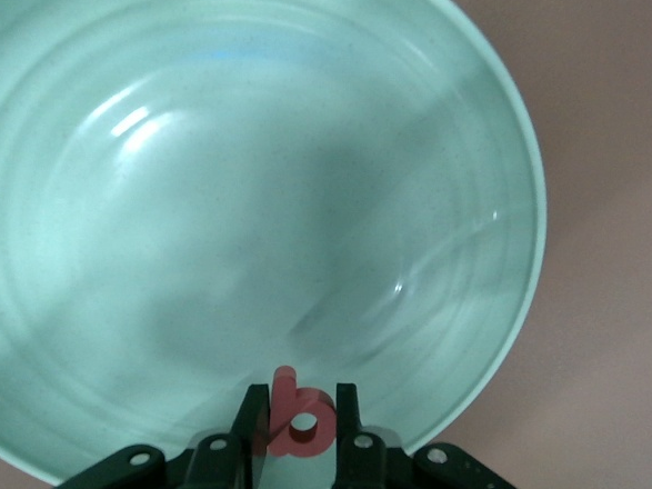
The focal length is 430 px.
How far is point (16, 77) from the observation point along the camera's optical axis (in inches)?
4.42

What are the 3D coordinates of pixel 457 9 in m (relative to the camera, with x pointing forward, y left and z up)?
(0.111, -0.034, 0.061)

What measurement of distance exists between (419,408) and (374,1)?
0.15 metres

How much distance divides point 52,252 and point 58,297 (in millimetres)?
16

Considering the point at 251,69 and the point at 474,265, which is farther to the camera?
the point at 474,265

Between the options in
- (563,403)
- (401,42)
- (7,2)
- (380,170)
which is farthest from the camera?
(563,403)

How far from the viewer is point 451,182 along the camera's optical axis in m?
0.15

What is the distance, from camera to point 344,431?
12.5 cm

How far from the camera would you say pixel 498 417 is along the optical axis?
21.4 cm

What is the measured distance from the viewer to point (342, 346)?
174mm

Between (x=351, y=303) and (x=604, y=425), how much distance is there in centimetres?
17.4

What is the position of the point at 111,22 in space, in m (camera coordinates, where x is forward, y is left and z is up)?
(0.114, 0.057, 0.059)

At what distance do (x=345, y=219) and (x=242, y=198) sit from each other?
0.04 meters

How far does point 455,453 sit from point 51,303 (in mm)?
134

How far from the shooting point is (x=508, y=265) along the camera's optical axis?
15.3cm

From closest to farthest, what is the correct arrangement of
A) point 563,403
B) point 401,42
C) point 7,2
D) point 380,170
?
1. point 7,2
2. point 401,42
3. point 380,170
4. point 563,403

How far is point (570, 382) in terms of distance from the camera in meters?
0.21

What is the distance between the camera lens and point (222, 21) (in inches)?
4.75

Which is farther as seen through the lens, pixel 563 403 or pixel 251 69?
pixel 563 403

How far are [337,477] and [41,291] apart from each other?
0.11m

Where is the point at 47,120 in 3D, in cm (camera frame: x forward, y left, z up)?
(12.2, 8.0, 3.5)

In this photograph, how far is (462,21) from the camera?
0.11 metres

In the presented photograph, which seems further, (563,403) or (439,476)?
(563,403)
